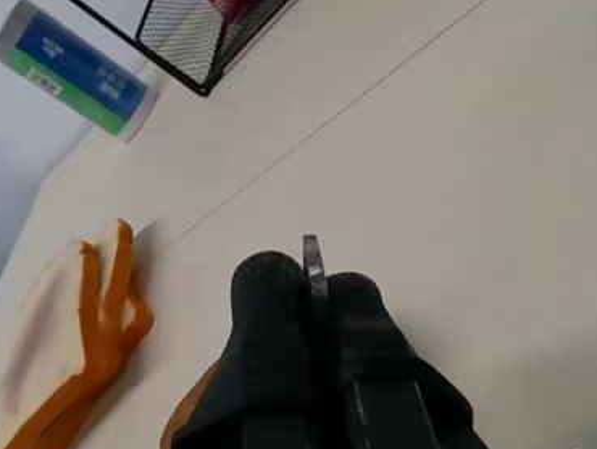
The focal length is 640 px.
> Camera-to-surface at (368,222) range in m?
0.23 m
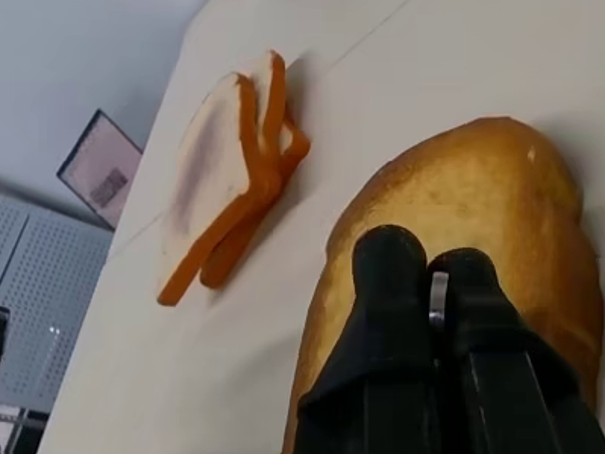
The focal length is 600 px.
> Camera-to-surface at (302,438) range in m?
0.07 m
